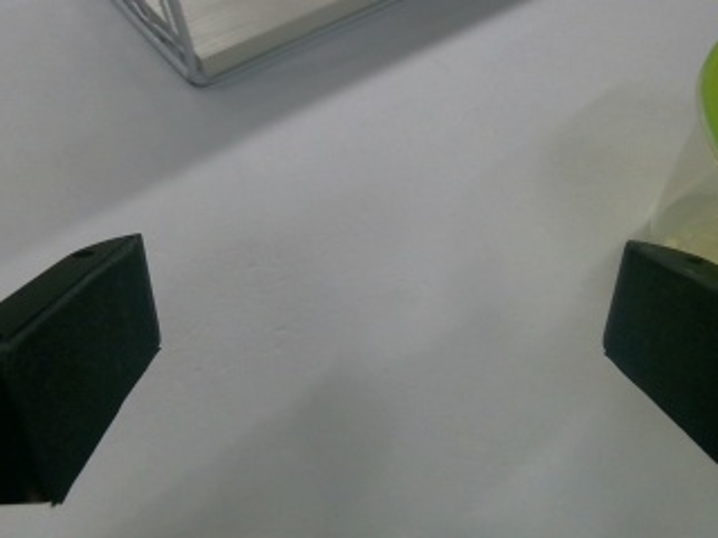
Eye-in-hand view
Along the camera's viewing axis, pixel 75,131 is 20.0 cm out.
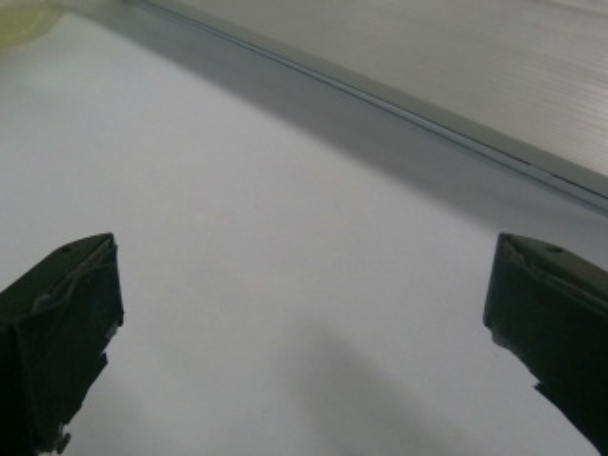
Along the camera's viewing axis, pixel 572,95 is 21.1 cm out.
